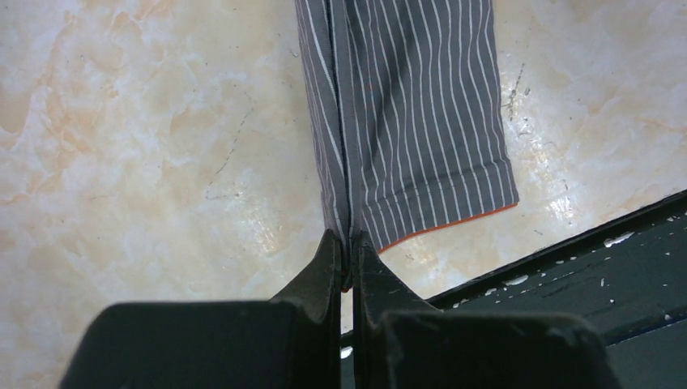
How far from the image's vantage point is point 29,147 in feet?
0.79

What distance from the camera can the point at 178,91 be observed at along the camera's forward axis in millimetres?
223

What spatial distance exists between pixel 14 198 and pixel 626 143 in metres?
0.41

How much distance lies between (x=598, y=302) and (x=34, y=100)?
393 millimetres

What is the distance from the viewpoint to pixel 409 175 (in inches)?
8.51

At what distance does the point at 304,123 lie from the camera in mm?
218

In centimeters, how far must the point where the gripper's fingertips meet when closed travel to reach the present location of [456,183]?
9.6

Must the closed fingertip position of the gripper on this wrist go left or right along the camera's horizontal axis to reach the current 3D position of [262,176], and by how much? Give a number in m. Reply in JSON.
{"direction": "left", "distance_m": 0.057}

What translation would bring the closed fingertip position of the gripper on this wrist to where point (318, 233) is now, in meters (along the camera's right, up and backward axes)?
(-0.020, -0.007, -0.083)

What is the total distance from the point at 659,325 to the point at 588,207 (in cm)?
8.9

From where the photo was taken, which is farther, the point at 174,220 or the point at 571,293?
the point at 174,220

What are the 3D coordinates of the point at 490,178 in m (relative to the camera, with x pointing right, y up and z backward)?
(0.085, 0.010, -0.211)

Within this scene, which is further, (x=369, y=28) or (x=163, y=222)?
(x=163, y=222)

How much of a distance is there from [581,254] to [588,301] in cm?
3.2

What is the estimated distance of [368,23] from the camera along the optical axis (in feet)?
0.65

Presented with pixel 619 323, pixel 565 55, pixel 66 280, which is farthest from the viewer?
pixel 66 280

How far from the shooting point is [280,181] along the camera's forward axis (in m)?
0.23

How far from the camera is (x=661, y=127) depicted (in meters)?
0.20

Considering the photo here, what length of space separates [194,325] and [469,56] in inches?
8.12

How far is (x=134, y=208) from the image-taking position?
0.794 ft

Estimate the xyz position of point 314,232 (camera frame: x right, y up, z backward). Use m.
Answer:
(-0.023, -0.025, -0.232)

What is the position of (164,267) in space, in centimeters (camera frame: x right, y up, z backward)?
(-13.2, -5.2, -24.8)

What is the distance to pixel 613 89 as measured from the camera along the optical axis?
0.20 meters

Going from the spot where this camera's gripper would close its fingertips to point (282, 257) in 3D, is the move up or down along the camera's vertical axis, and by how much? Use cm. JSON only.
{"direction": "down", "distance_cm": 2.3}

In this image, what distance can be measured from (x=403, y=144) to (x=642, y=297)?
0.18 metres

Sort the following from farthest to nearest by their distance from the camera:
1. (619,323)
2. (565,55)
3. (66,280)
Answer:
(66,280), (619,323), (565,55)
